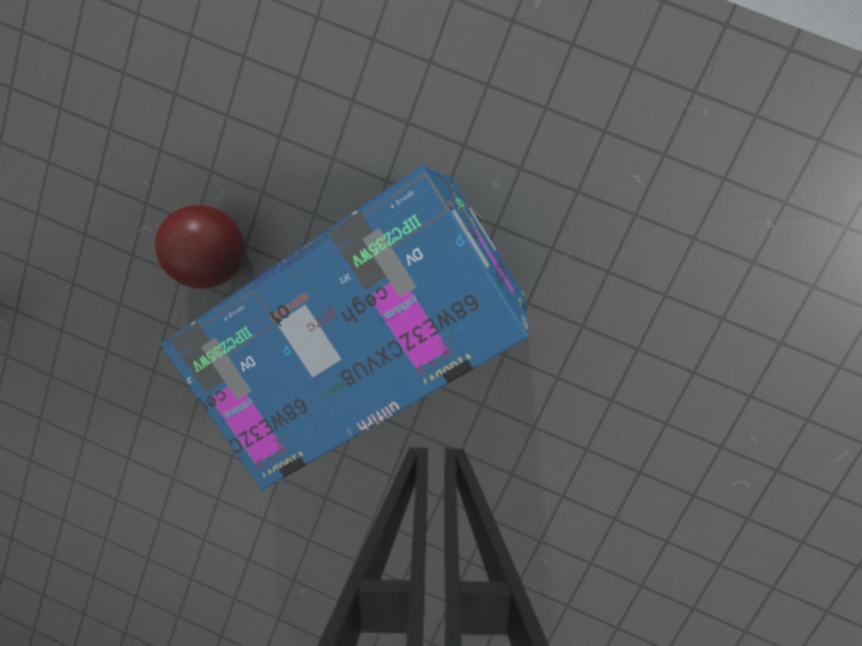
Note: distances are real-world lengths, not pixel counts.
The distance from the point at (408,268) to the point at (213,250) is 123 millimeters.
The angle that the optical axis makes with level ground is 76°.
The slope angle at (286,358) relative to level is 0°.
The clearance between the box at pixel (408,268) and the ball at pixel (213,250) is 18 millimeters.
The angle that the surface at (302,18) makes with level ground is 0°.
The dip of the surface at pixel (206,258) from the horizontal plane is 37°.
